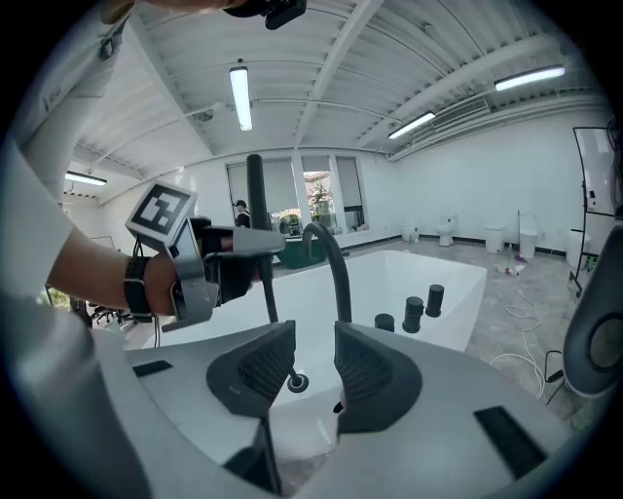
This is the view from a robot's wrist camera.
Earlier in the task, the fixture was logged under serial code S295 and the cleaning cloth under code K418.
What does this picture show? A wide-angle view past a gripper's two dark jaws shows a white bathtub with black fittings in a bright room, with a person's arm holding another device on the left.
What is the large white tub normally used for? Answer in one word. Bathing
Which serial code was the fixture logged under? The fixture was logged under serial code S295.
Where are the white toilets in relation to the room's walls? The toilets are on the floor next to the far wall on the right.
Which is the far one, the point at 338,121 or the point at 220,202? the point at 220,202
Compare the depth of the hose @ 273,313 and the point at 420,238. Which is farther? the point at 420,238
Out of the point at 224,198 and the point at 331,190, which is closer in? the point at 224,198
